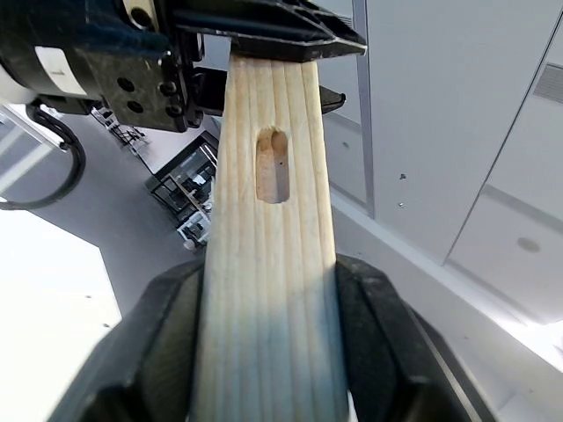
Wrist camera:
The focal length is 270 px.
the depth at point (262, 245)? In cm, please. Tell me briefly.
About 8.6 centimeters.
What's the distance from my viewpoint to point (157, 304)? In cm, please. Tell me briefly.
6.3 centimeters, roughly.
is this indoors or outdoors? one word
Indoors
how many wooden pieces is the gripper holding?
Just one.
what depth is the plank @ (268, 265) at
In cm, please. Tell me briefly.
8.3 centimeters from the camera.
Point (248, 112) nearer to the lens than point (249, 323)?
nope
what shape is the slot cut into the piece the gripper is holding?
It's an elongated slot with rounded ends.
